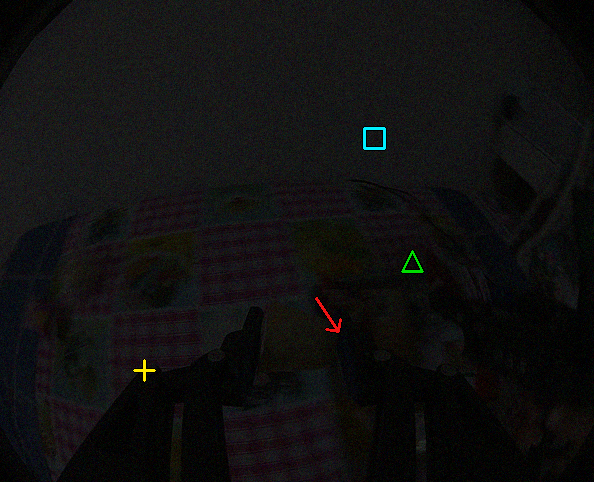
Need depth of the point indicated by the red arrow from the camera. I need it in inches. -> about 4.1 inches
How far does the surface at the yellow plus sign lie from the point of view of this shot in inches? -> about 2.4 inches
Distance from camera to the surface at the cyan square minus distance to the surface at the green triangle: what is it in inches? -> about 2.8 inches
